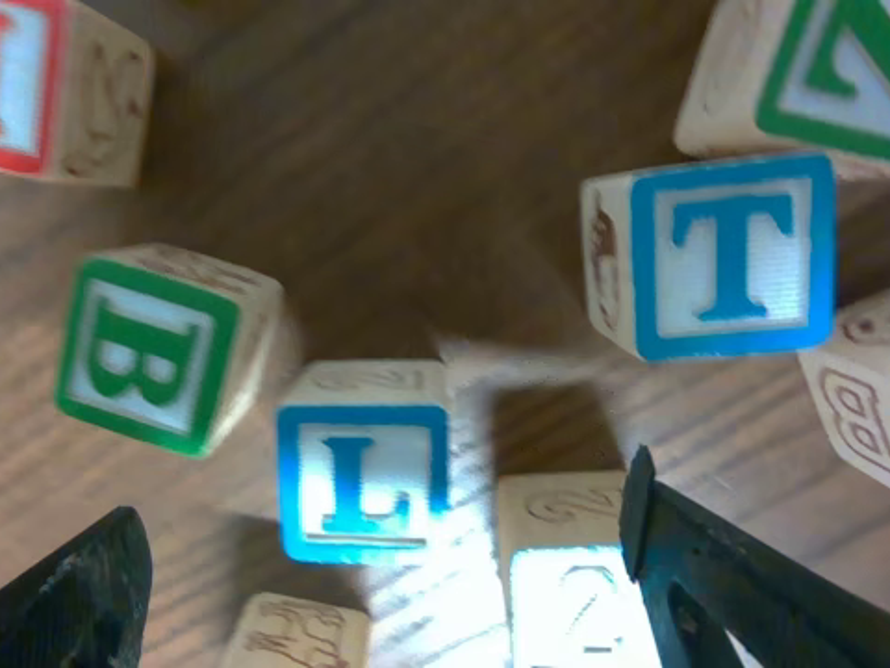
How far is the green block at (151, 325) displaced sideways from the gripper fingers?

Probably 3.8 cm to the left.

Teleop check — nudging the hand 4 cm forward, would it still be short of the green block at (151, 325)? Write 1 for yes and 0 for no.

0

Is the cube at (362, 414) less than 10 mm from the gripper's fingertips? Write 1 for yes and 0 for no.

0

